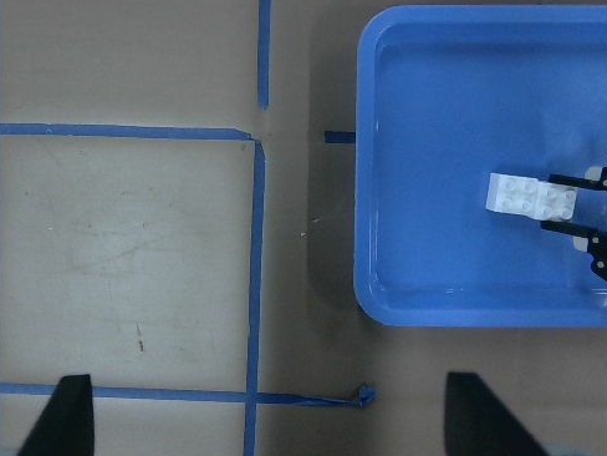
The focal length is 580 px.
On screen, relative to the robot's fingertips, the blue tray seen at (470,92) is higher.
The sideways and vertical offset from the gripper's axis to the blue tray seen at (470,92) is 7.8 inches right and 3.6 inches up.
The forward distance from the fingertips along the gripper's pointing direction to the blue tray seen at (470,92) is 13.7 inches.
